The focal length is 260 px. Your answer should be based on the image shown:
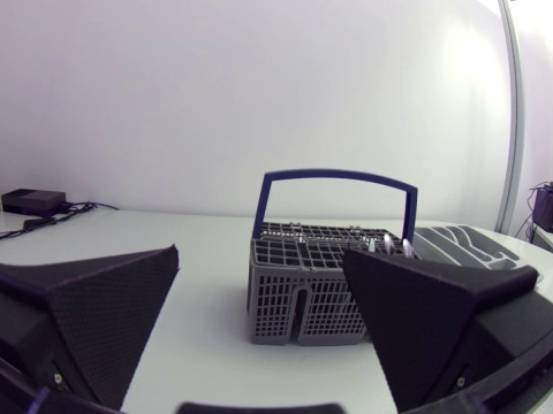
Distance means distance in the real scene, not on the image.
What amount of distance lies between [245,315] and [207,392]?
5.86 inches

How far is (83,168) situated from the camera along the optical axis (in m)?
0.679

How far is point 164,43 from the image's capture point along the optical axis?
623mm

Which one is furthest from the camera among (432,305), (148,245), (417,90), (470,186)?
(470,186)

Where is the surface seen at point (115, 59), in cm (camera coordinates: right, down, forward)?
(-49.8, -45.6, 60.3)

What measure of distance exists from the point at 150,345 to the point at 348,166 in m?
0.763

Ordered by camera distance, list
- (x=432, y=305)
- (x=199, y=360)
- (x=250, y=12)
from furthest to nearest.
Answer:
(x=250, y=12) → (x=199, y=360) → (x=432, y=305)

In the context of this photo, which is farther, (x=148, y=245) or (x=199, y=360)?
(x=148, y=245)

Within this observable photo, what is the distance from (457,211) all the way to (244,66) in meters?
1.090

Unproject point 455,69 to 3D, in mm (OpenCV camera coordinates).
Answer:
(790, -569, 814)

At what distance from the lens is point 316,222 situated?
32.44 inches

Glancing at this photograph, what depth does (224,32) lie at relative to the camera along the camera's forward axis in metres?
0.648

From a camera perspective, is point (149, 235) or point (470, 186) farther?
point (470, 186)

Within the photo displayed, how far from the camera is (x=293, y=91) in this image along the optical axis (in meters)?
0.740

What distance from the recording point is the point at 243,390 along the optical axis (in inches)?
8.99

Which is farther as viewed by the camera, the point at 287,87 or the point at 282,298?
the point at 287,87

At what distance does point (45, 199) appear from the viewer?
54.7 cm

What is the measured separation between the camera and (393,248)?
1.059ft

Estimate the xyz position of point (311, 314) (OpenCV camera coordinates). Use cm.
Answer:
(4.2, 12.7, 28.7)

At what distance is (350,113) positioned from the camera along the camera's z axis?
31.11 inches

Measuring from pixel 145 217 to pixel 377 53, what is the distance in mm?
930

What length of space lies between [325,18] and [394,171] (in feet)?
1.929

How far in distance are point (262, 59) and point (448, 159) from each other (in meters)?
0.844
